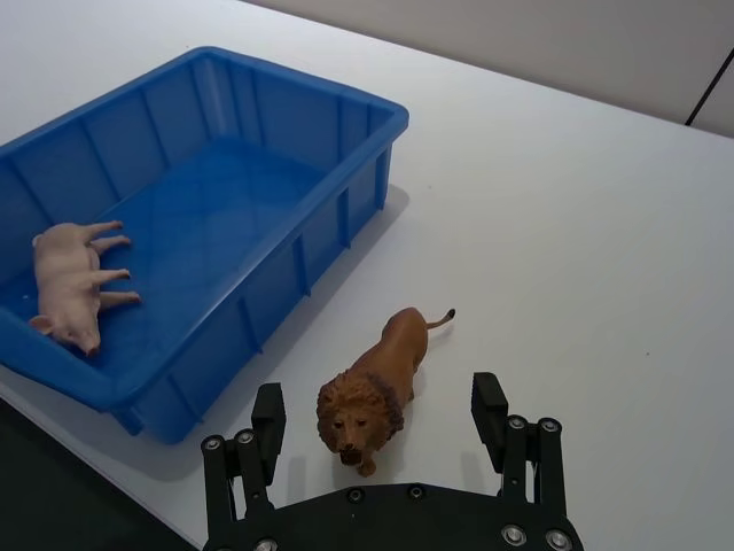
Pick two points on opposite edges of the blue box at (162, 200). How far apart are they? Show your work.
True size ≈ 18.0 cm
Endpoints: (64, 116), (290, 310)
Size in the image = sqrt((290 - 64)^2 + (310 - 116)^2) = 298 px
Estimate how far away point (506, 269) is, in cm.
30.0
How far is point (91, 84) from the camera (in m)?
0.443
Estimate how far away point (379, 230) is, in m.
0.319
